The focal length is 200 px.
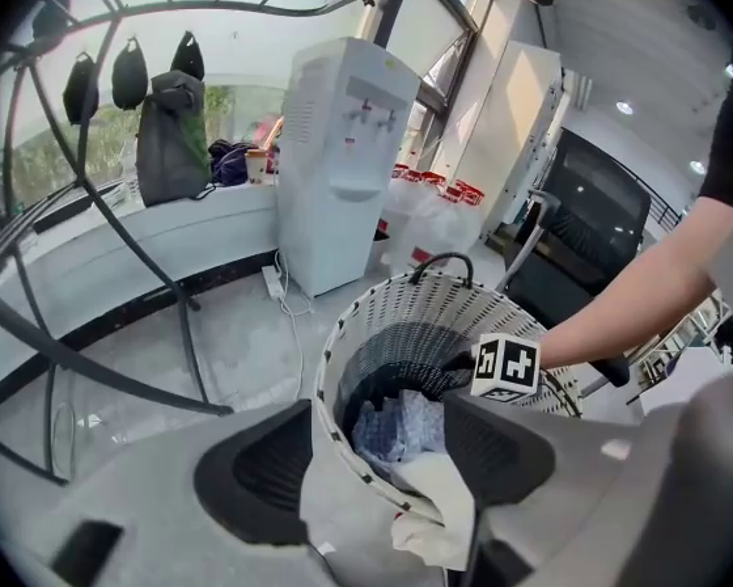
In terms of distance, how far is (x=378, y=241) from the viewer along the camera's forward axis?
35.95 inches

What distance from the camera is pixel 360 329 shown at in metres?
0.32

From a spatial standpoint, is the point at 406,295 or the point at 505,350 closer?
the point at 505,350

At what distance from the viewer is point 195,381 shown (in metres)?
0.38

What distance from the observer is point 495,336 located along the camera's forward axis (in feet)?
0.73

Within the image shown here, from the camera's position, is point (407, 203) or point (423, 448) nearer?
point (423, 448)

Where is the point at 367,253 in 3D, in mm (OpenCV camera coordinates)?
(3, -176, 856)

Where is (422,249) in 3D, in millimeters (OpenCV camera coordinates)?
(236, -189, 811)

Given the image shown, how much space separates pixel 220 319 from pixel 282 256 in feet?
1.19

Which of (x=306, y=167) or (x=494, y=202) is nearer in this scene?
(x=306, y=167)

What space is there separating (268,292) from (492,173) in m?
1.69

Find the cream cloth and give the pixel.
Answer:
(453,499)

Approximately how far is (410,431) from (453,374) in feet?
0.66

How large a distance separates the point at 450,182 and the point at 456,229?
103.6 centimetres

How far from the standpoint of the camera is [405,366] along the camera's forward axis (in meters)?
0.53

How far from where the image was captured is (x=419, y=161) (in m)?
1.56

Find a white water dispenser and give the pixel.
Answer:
(342, 169)

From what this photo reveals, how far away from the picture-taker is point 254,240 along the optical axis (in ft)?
2.40

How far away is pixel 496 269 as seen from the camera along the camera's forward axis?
1.54m
